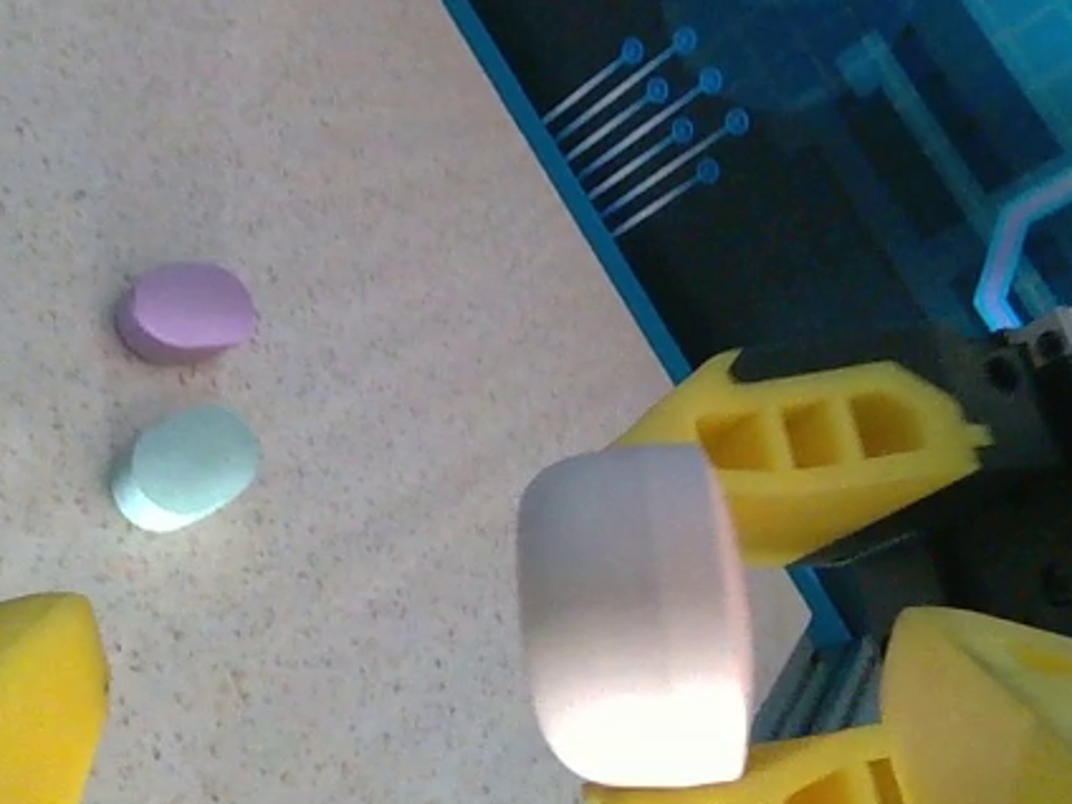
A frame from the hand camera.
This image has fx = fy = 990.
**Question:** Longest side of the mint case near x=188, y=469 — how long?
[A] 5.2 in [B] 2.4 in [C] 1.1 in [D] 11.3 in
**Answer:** [B]

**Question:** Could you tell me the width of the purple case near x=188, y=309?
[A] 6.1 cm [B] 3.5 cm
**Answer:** [A]

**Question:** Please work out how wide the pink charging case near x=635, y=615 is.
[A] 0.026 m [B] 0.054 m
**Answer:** [A]

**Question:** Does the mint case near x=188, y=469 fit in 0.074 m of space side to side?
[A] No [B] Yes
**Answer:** [B]

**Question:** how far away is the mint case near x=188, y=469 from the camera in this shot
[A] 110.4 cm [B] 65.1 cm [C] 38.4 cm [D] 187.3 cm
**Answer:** [C]

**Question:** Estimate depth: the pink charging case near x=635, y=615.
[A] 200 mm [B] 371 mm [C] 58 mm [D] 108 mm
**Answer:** [D]

